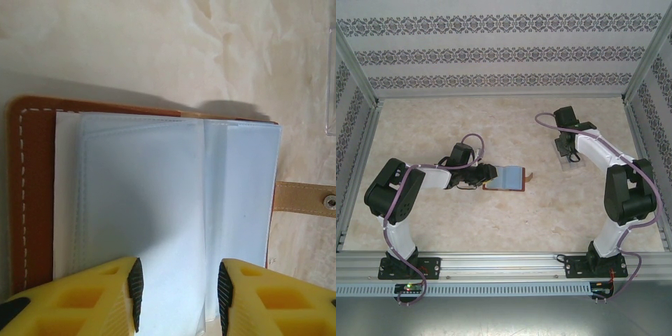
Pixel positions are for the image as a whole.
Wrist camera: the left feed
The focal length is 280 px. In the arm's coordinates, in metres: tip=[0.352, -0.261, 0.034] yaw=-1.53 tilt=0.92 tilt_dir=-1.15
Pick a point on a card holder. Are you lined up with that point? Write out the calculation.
Card holder: at (31, 188)
Where the gripper would land if it went straight down: (158, 262)
Gap right in the picture: about -0.040 m
Gap up in the picture: about 0.034 m
Picture right, in the arm's axes = (cos(yaw), sin(yaw)) = (cos(-1.53), sin(-1.53)) = (0.041, -0.999)
Picture up, in the arm's axes = (-sin(yaw), cos(yaw)) = (0.999, 0.041)
Move = gap right * picture right + gap up * picture up = -0.040 * (0.041, -0.999) + 0.034 * (0.999, 0.041) = (0.032, 0.041) m
Target = tip + move = (0.352, -0.261) + (0.032, 0.041) = (0.384, -0.220) m
Length of the move = sqrt(0.032^2 + 0.041^2) = 0.052 m
Lined up (within 0.02 m)? 0.052 >= 0.02, so no
